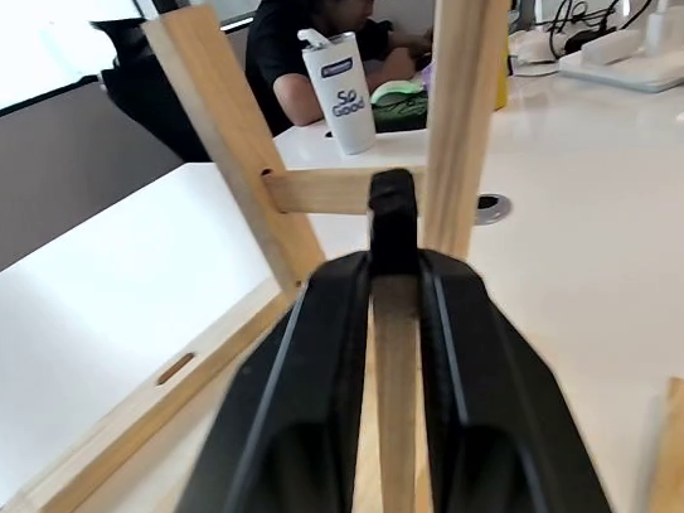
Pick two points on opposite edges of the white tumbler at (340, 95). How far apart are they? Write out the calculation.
True size ≈ 7.9 cm
Edge pixels: (320, 103), (366, 87)
Size in pixels = √((366 - 320)² + (103 - 87)²) = 49 px
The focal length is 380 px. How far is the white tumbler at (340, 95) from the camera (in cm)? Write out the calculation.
Distance from the camera = focal length · true size / size in pixels = 380 · 7.9 / 49 = 61.3 cm
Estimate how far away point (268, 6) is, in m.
0.961
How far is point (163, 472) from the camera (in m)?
0.251
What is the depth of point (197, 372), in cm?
29.8
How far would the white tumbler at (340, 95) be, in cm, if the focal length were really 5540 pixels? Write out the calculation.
Distance from the camera = focal length · true size / size in pixels = 5540 · 7.9 / 49 = 893.2 cm
